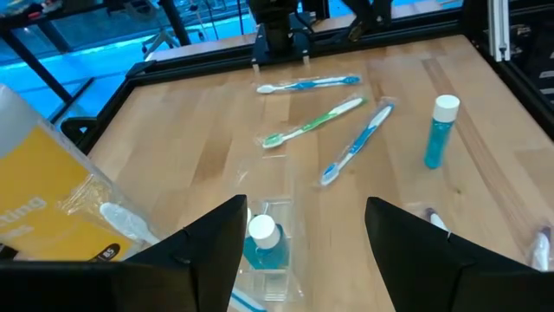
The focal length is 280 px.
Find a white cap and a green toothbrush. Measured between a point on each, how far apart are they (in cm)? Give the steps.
White cap: pixel (447, 102), depth ~ 29.0 cm
Green toothbrush: pixel (275, 139), depth ~ 43.7 cm
Offset across the image ~ 18.3 cm
Depth offset = 43.7 - 29.0 = 14.7 cm
Total distance = sqrt(offset across the image**2 + depth offset**2) = sqrt(18.3**2 + 14.7**2) = 23.5 cm
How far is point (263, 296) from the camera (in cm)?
28.6
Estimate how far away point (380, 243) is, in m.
0.09
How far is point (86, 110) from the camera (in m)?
2.53
